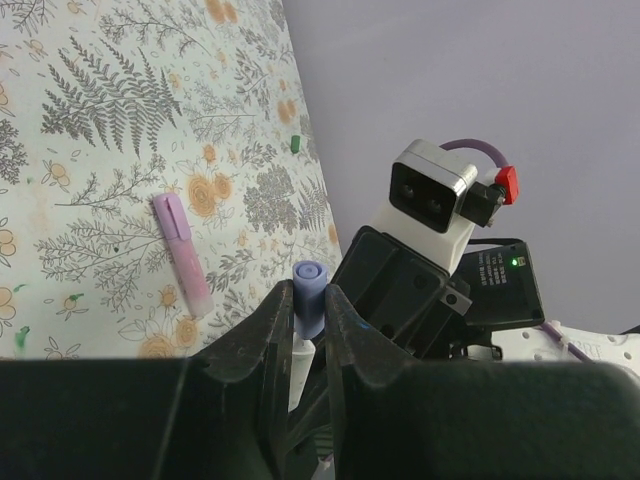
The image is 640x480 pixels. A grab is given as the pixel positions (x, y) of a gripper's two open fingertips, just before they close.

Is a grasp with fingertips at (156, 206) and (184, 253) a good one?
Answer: No

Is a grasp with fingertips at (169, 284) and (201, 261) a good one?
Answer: Yes

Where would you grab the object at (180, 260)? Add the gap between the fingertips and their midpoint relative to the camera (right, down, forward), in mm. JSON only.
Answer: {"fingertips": [[153, 258], [200, 242]], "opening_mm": 64, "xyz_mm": [-123, 6, 362]}

